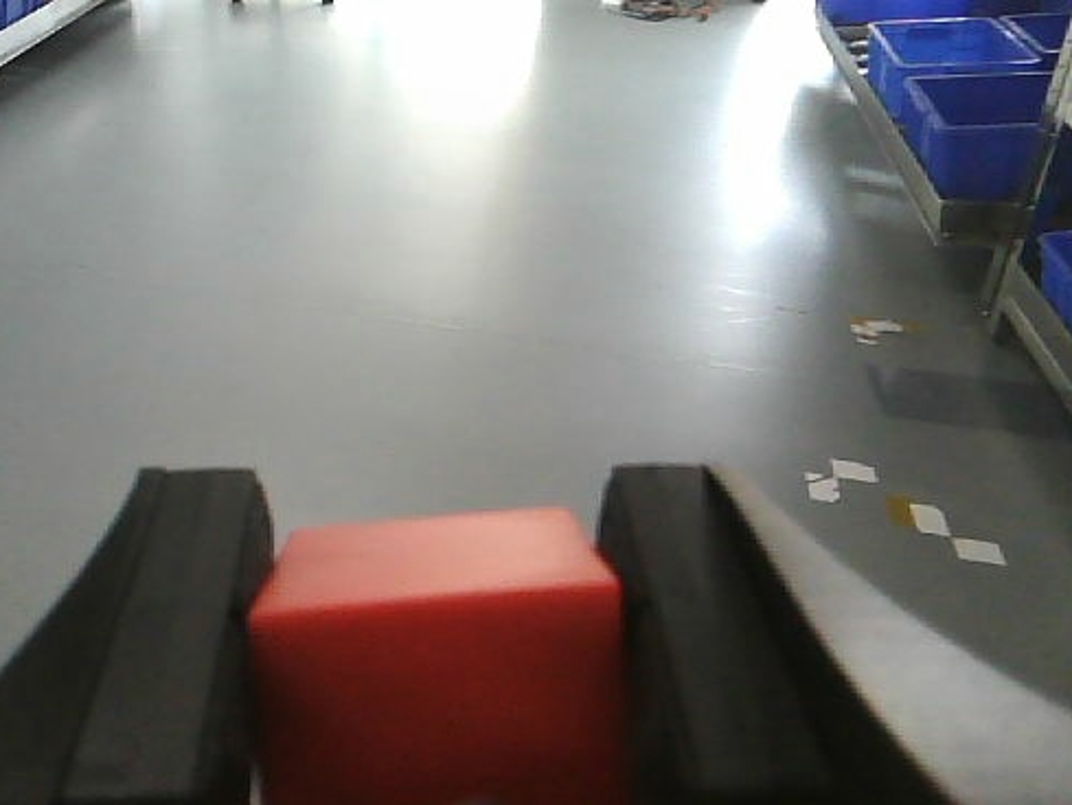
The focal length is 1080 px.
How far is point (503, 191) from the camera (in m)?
2.726
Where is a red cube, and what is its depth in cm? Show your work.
Position in the image: (441, 654)
Opposite edges: (256, 664), (622, 657)
Size in the image = √((622 - 256)² + (664 - 657)²) = 366 px
Physical size ≈ 3.1 cm
Depth = focal length · physical size / size in the image = 1080 · 3.1 / 366 = 9.1 cm
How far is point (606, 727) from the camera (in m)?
0.094
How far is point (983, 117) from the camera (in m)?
2.477
